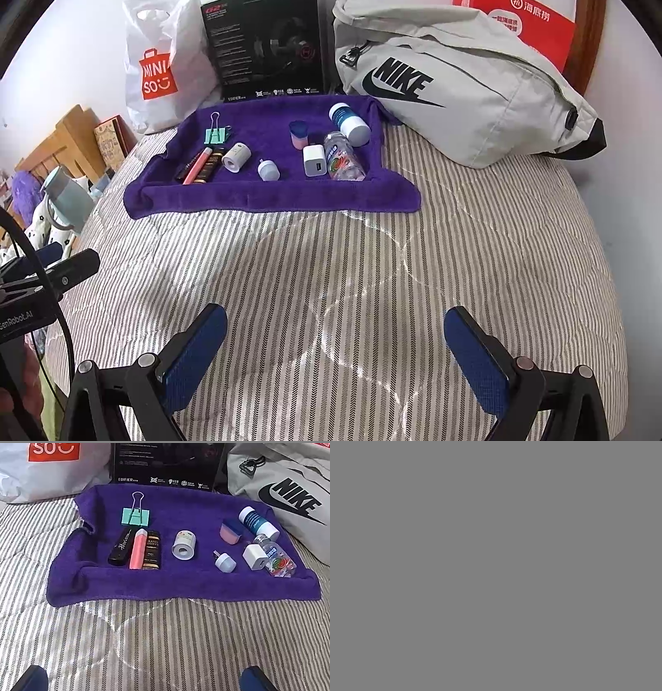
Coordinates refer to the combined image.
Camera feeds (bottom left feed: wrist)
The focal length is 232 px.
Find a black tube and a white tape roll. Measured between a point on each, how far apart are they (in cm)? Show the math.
Black tube: pixel (121, 547), depth ≈ 30.3 cm
White tape roll: pixel (184, 544), depth ≈ 29.6 cm
Difference in the image plane ≈ 8.4 cm
Depth difference = 30.3 − 29.6 = 0.7 cm
Straight-line distance = √(difference in the image plane² + depth difference²) = √(8.4² + 0.7²) = 8.4 cm
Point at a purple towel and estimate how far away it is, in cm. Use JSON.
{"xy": [178, 584], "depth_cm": 26.5}
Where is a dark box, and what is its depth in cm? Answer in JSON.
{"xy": [152, 549], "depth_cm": 30.7}
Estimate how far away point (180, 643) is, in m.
0.248
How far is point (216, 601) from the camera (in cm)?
28.4
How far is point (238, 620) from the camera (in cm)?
27.0
